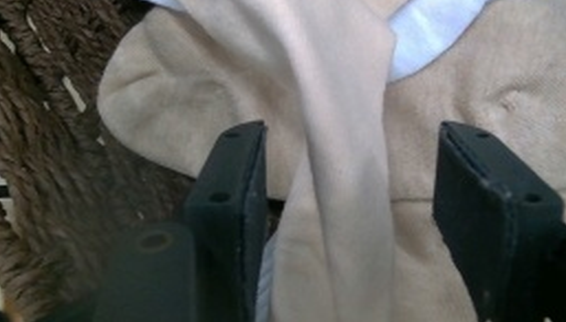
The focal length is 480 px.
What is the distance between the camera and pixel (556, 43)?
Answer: Around 130 mm.
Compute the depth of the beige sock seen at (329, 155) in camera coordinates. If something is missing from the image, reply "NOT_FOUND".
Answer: Roughly 90 mm from the viewpoint.
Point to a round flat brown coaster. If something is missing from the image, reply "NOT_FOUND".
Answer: NOT_FOUND
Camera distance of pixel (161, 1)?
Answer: I'd say 156 mm.
